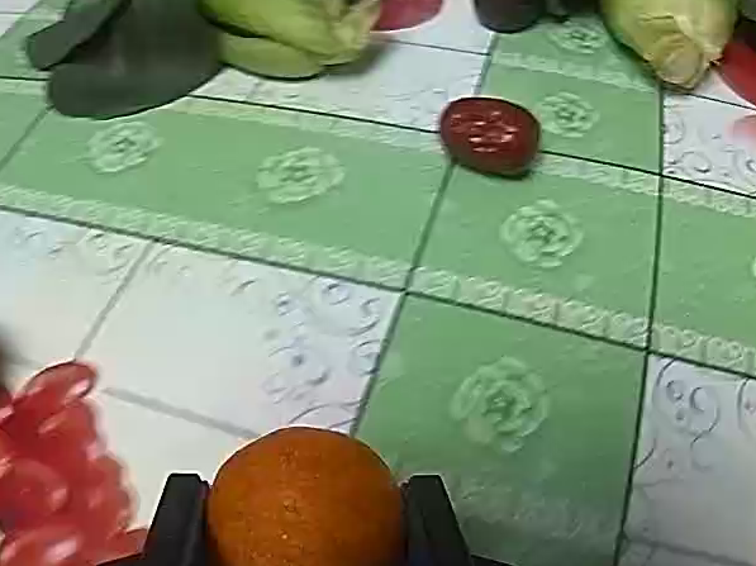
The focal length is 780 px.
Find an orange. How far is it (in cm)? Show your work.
Position in the image: (303, 508)
Opposite edges: (208, 526), (402, 526)
Apparent size = 402 - 208 = 194 px
Actual size: about 2.7 cm
Distance = focal length * actual size / apparent size = 780 * 2.7 / 194 = 10.9 cm
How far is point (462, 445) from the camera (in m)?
0.155
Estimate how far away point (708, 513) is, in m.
0.138
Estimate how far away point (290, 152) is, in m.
0.219
